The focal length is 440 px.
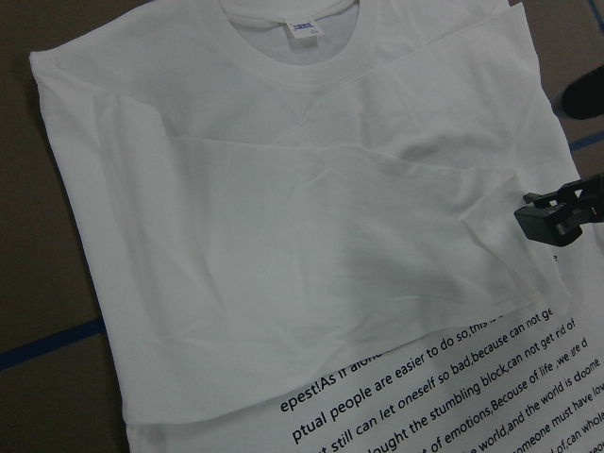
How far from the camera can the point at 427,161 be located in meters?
0.42

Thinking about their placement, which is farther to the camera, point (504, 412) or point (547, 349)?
point (547, 349)

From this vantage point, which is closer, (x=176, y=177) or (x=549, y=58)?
(x=176, y=177)

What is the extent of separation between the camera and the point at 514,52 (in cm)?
46.3

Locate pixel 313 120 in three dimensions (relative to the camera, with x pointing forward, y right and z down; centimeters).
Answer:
(38.9, 1.0, -9.6)

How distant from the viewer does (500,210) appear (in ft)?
1.40

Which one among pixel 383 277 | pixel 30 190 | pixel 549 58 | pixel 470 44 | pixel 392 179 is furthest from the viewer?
pixel 549 58

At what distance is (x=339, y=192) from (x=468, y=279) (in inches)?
5.65

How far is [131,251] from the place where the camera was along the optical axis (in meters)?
0.31

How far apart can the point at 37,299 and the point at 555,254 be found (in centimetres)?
46.2

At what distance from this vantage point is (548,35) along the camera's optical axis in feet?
1.73

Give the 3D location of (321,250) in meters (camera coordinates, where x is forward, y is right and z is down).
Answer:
(0.360, 0.015, 0.018)

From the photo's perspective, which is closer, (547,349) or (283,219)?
(283,219)

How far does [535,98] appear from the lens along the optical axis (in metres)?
0.46

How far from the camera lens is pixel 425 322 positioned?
379mm

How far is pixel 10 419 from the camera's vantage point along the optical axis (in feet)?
0.89

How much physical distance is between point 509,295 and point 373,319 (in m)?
0.14

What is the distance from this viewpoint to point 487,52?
1.511ft

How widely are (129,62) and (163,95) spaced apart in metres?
0.04

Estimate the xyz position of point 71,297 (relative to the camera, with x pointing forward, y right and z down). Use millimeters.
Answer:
(297, -157, 46)

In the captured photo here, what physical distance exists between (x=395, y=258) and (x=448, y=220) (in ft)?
0.24

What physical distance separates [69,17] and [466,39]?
377mm

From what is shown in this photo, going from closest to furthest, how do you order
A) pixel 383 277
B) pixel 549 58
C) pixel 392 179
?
pixel 383 277, pixel 392 179, pixel 549 58
